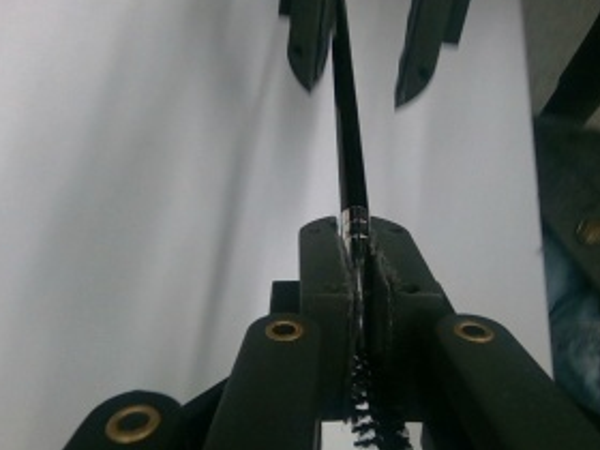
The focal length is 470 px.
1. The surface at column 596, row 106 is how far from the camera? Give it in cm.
Roughly 45.5 cm
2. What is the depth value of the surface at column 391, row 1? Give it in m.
Roughly 0.243 m
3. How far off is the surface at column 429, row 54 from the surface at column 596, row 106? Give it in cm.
Roughly 42.2 cm
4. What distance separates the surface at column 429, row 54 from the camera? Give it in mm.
Roughly 129 mm
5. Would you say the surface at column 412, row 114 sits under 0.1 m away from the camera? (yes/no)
No
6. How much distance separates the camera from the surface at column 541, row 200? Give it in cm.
Roughly 31.1 cm
